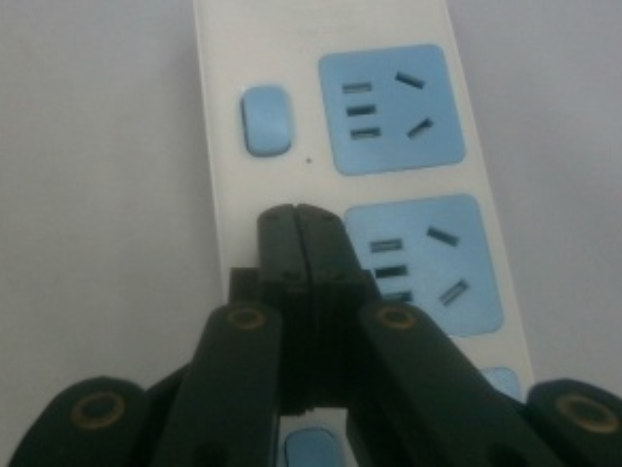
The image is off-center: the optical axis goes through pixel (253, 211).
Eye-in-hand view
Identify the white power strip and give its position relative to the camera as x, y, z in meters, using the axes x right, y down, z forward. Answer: [0.023, -0.050, 0.127]
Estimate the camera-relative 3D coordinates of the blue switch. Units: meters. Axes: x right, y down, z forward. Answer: [0.003, -0.024, 0.119]
